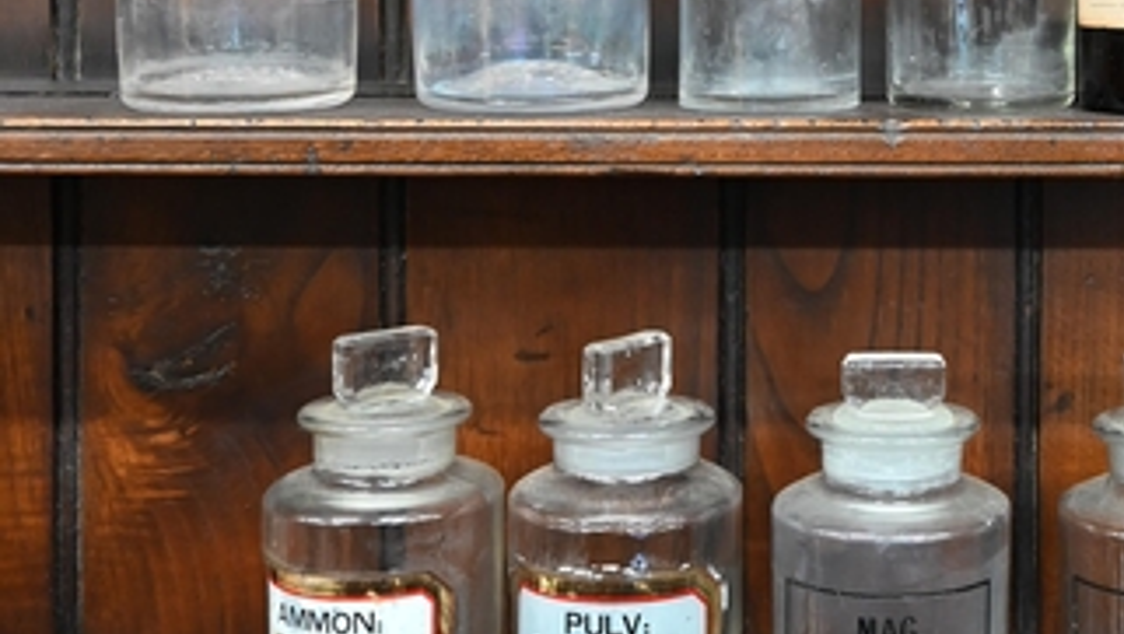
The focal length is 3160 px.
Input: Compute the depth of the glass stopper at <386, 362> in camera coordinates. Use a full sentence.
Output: From the lens, the glass stopper at <386, 362> is about 114 cm away.
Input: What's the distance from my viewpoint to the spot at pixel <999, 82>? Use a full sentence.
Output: The estimated depth of the spot at pixel <999, 82> from the camera is 113 cm.
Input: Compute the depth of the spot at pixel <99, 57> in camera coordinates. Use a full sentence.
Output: The spot at pixel <99, 57> has a depth from the camera of 120 cm.
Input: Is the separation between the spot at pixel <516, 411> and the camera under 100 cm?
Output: No.
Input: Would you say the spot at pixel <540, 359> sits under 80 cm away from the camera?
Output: No.
